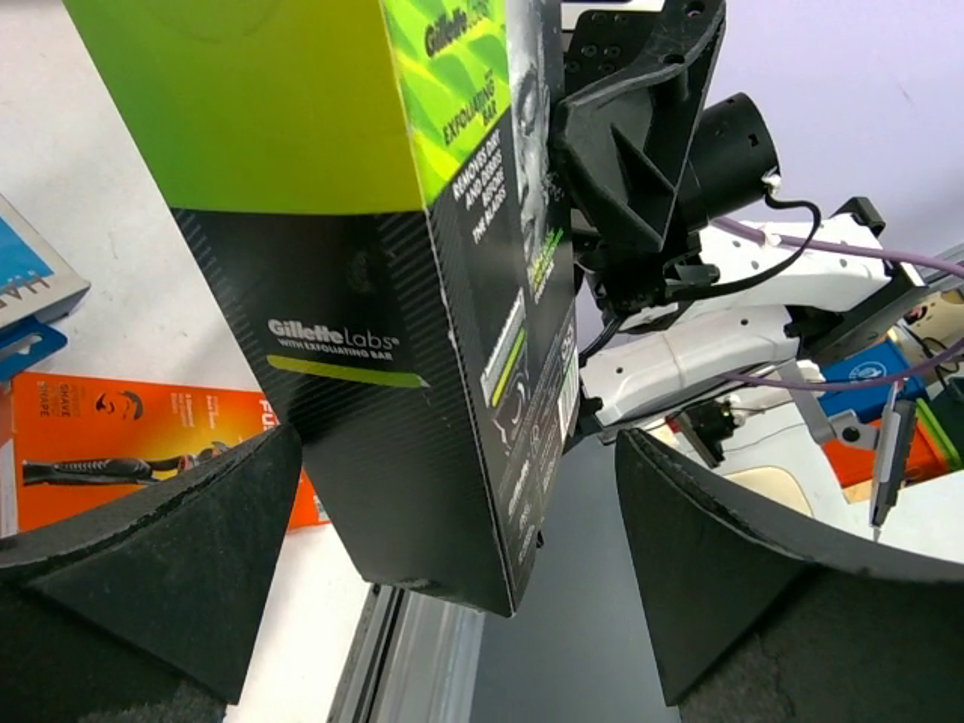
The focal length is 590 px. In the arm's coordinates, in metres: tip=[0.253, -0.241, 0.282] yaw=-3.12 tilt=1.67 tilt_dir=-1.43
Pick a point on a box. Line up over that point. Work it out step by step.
Box: pixel (413, 270)
Spot straight below the gripper: (352, 497)
Gap right in the image: about -0.047 m (as if seen from straight overhead; perspective puts the point's pixel right of the landing spot)
Gap up in the image: about -0.013 m (as if seen from straight overhead; perspective puts the point's pixel above the landing spot)
Image right, in the arm's axes = (cos(yaw), sin(yaw)) = (cos(-3.12), sin(-3.12)) = (-1.000, -0.022)
Image up, in the arm's axes = (-sin(yaw), cos(yaw)) = (0.022, -1.000)
Move = gap right * image right + gap up * image up = -0.047 * (-1.000, -0.022) + (-0.013) * (0.022, -1.000) = (0.047, 0.014) m
Goal = tip + move = (0.253, -0.241) + (0.047, 0.014) = (0.300, -0.227) m
Distance to move = sqrt(0.047^2 + 0.014^2) = 0.049 m
Lined up to begin with (within 0.02 m)? 0.049 >= 0.02, so no
